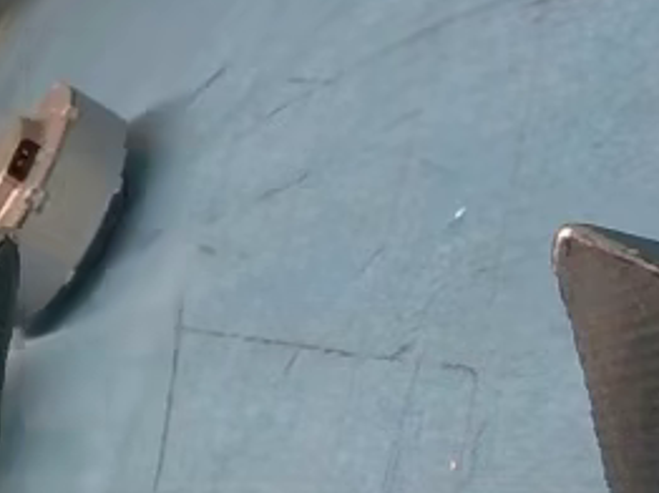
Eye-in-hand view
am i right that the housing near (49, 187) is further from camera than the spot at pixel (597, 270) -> yes
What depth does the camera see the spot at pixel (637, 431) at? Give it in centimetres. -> 9.4 centimetres
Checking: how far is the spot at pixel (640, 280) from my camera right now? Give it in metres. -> 0.092 metres
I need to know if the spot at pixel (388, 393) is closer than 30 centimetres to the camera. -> yes
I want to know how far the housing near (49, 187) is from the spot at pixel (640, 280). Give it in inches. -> 10.5 inches
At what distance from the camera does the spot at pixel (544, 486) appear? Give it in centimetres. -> 17.3 centimetres
